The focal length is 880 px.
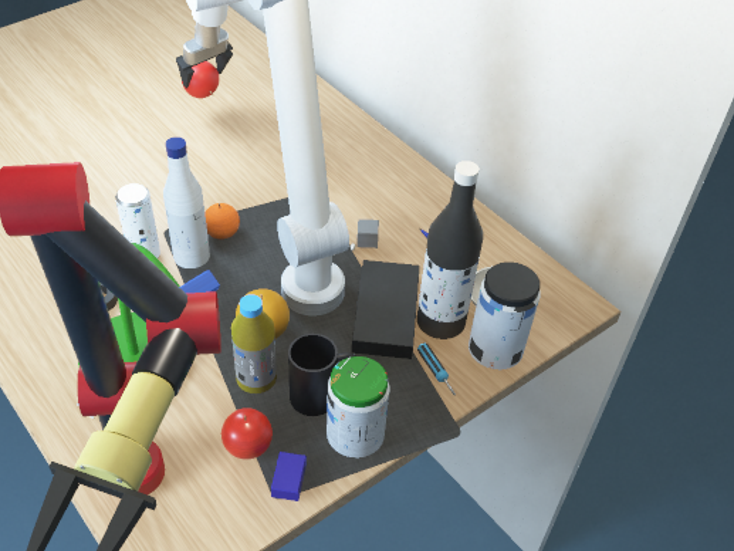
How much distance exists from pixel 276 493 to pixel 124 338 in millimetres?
348

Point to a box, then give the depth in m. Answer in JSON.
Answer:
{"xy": [386, 310], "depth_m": 1.337}

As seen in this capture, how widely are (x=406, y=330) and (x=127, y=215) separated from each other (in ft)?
1.52

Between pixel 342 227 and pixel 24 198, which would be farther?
pixel 342 227

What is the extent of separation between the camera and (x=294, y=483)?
3.709 feet

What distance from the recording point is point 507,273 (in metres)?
1.23

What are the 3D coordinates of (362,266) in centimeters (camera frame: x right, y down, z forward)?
(-0.7, -1.4, 139.9)

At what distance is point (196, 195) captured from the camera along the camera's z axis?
132.7 cm

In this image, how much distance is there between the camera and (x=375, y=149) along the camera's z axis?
5.420ft

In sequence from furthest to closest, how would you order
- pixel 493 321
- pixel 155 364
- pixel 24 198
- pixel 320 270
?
pixel 320 270 → pixel 493 321 → pixel 155 364 → pixel 24 198

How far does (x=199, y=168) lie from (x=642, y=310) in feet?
2.63

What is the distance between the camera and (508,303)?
1201 millimetres

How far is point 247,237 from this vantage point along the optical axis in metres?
1.48

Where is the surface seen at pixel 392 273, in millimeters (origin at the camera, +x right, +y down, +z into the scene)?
(40, -3, 1391)

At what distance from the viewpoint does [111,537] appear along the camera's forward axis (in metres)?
0.70

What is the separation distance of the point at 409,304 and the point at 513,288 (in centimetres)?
19.2

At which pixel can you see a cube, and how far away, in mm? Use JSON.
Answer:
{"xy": [368, 233], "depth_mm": 1447}

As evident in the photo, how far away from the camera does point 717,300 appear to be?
2.70 m

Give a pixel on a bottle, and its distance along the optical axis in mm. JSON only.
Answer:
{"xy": [452, 260], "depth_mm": 1221}

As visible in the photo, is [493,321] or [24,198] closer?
[24,198]
